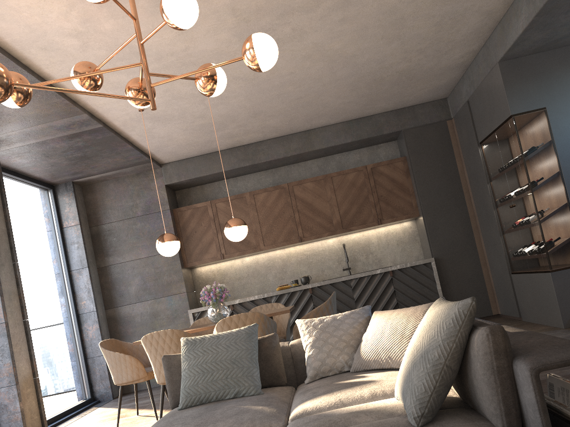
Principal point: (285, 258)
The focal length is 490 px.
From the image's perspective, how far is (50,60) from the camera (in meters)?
3.80

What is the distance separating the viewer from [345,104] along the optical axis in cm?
616

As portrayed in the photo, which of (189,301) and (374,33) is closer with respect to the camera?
(374,33)

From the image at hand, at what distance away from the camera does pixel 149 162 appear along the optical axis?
6.60 meters

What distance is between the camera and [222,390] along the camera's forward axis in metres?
2.91

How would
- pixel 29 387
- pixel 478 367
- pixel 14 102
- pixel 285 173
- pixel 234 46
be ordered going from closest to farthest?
1. pixel 478 367
2. pixel 14 102
3. pixel 234 46
4. pixel 29 387
5. pixel 285 173

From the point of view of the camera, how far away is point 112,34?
3.62 m

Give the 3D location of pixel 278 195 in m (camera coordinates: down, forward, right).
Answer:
(-0.90, 6.97, -0.09)

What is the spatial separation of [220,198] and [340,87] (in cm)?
263

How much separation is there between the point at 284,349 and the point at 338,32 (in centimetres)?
283

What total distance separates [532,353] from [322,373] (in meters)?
1.55

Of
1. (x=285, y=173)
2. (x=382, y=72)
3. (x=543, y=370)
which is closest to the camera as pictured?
(x=543, y=370)

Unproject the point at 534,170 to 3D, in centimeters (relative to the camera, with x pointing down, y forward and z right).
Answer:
(-88, 492, 250)

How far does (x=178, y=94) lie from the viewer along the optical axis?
16.0 ft

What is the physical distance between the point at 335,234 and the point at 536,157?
2758 mm

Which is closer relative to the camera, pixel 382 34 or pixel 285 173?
pixel 382 34

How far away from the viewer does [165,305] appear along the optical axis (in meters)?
6.87

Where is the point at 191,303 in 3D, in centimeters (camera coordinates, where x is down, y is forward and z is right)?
(64, 697, -133)

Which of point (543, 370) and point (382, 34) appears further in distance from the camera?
point (382, 34)

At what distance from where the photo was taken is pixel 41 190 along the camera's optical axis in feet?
21.2

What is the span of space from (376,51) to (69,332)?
5.01 metres

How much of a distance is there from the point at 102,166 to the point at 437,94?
451 cm

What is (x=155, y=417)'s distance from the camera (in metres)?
4.76
